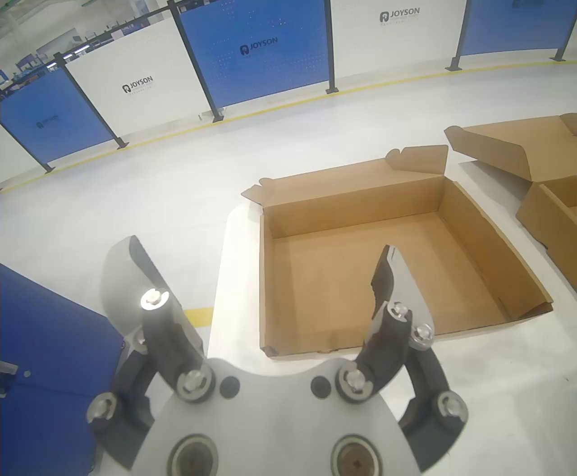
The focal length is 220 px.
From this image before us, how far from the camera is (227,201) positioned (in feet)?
5.670

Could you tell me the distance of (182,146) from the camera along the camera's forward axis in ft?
8.448

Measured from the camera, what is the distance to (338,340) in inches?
10.99

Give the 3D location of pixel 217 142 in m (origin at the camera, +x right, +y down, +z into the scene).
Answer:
(-0.718, -1.091, 2.445)

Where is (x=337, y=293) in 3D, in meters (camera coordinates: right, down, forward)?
(0.087, 0.083, 0.322)

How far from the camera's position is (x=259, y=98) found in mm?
2812

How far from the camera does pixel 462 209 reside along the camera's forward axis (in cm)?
31.5

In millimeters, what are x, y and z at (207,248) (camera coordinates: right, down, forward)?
(-495, 73, 1467)

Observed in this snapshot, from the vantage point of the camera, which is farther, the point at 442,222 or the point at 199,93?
the point at 199,93

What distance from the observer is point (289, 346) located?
285mm

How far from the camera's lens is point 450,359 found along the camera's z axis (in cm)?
24.2

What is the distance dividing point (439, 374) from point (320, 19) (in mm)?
3067

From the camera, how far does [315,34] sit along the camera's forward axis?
2184mm

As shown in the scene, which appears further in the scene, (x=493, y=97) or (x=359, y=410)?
(x=493, y=97)

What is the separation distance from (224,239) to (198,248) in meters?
1.134

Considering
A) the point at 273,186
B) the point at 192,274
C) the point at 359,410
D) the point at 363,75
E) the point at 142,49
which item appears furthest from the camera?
the point at 363,75

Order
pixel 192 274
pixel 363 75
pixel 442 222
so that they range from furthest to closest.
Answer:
1. pixel 363 75
2. pixel 192 274
3. pixel 442 222

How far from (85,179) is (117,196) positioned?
100.7 centimetres

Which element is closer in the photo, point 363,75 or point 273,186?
point 273,186

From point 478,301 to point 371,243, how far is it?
0.530 ft

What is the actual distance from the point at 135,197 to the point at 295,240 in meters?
2.245

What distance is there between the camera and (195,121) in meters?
2.943

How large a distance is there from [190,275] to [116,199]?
1.488 m
